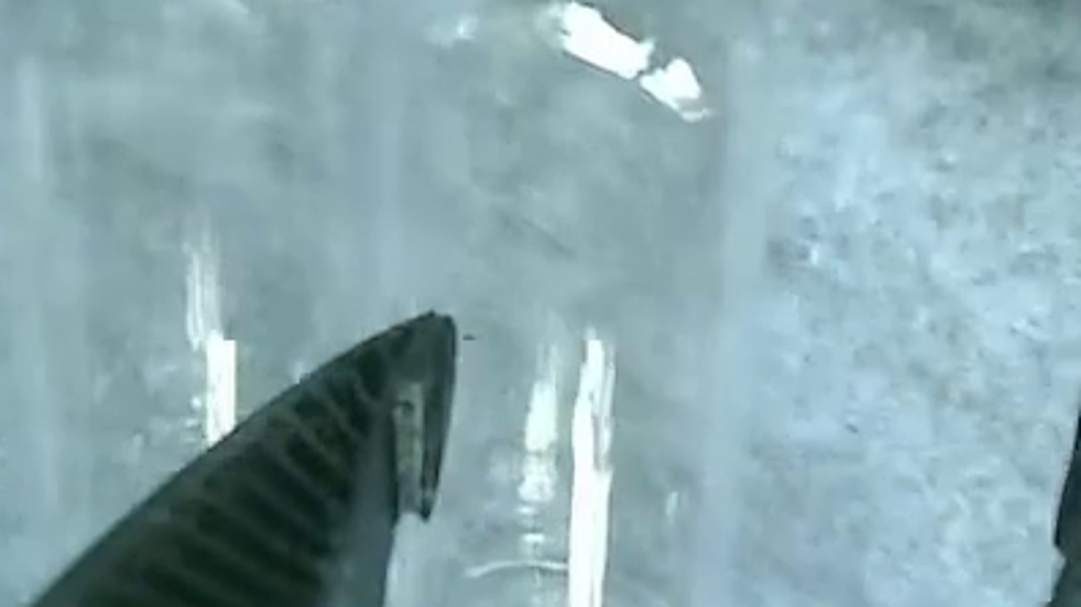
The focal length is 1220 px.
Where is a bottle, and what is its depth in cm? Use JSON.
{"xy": [586, 148], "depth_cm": 15.6}
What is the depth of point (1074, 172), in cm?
15.6
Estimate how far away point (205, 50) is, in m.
0.152
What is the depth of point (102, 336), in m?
0.164
